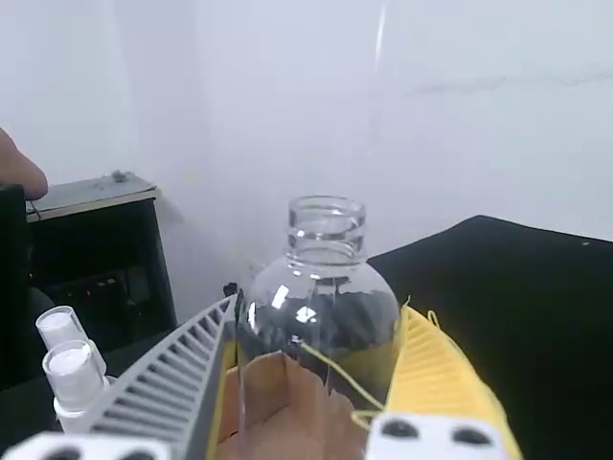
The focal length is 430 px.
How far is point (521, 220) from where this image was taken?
695mm

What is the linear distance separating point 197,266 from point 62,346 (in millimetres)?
1453

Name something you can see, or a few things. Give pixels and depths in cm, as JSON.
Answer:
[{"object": "plain white wall", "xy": [431, 115], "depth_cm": 76.5}, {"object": "dark cabinet", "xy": [106, 260], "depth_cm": 144.7}]

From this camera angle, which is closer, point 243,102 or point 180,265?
point 243,102

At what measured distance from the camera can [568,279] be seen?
53.8cm

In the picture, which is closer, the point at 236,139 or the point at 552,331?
the point at 552,331

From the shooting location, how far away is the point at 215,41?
4.003 feet

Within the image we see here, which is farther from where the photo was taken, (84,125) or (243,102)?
(84,125)

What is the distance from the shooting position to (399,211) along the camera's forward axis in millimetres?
873

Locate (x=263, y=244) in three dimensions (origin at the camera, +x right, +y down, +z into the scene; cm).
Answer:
(-9.6, 6.1, 131.2)

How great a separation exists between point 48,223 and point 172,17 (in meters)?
0.729

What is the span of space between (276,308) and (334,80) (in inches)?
34.24

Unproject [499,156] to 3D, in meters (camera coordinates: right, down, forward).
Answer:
(0.321, -0.107, 0.691)

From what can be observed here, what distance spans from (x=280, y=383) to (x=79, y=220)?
1.421 metres

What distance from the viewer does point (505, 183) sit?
0.696 m

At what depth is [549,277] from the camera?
554mm

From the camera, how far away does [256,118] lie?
1.170 metres

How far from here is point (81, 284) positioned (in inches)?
56.36
